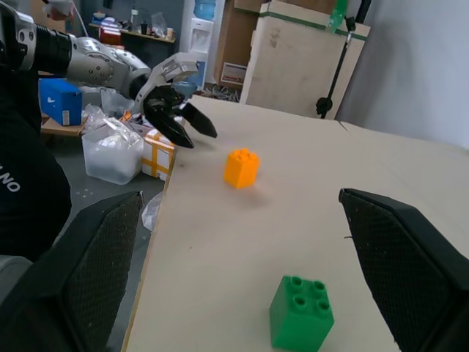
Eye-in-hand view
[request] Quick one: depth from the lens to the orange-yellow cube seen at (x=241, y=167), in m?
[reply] 0.357m.
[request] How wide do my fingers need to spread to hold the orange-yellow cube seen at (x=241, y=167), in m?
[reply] 0.043m.
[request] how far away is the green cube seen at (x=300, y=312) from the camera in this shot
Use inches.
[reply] 7.3in.
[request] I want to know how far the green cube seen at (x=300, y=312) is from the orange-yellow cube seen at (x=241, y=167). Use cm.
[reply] 20.0cm.
